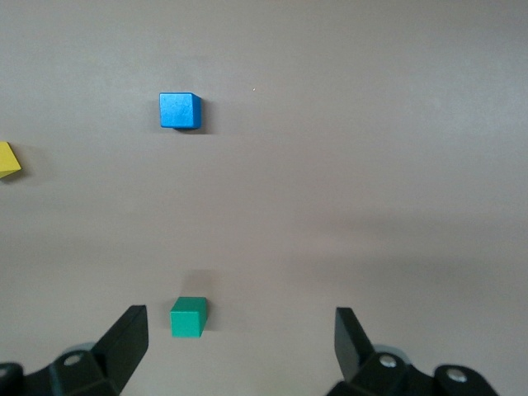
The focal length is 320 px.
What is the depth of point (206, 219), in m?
0.545
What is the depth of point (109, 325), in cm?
58.9
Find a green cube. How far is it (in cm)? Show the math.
Position in the image: (190, 309)
Edges: (188, 297), (188, 337)
Size in pixels = 337 − 297 = 40 px
Physical size ≈ 6.5 cm
Distance = focal length × physical size ÷ size in pixels = 320 × 6.5 ÷ 40 = 52.0 cm
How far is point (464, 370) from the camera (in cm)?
9.8
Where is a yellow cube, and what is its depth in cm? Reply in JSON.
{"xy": [10, 165], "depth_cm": 51.4}
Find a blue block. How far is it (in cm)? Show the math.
Position in the image: (180, 107)
Edges: (180, 92), (180, 128)
Size in pixels = 128 − 92 = 36 px
Physical size ≈ 5.0 cm
Distance = focal length × physical size ÷ size in pixels = 320 × 5.0 ÷ 36 = 44.4 cm
